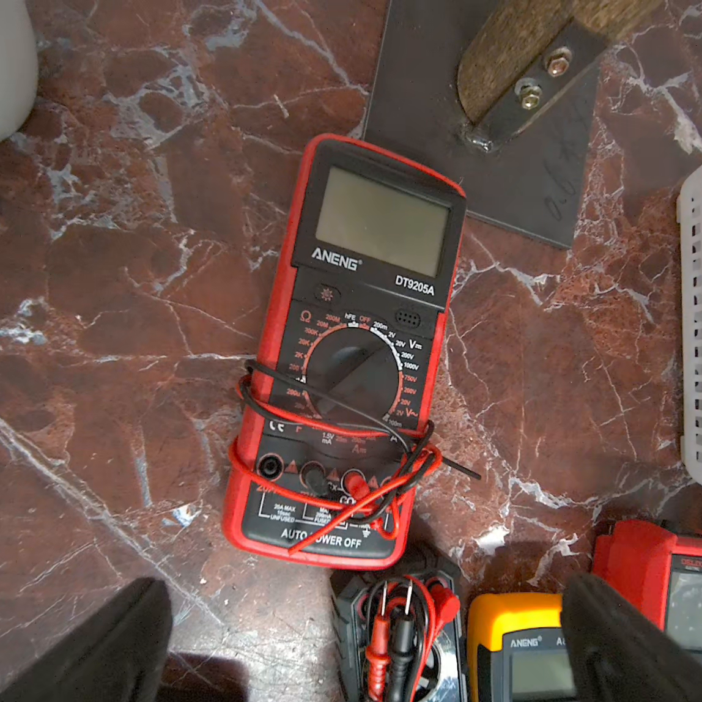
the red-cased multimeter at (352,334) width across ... 8.4 centimetres.
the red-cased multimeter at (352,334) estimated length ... 18.5 centimetres.
